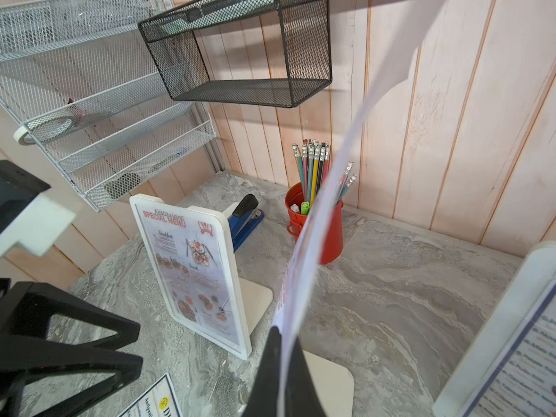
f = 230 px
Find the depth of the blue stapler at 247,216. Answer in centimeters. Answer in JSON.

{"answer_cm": 51.4}

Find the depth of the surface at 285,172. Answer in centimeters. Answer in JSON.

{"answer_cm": 63.9}

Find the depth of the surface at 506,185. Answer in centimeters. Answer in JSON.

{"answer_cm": 34.2}

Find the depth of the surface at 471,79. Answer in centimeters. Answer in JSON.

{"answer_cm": 30.3}

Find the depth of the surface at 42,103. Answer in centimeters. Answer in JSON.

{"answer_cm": 46.4}

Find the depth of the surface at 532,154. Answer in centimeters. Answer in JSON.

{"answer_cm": 30.6}

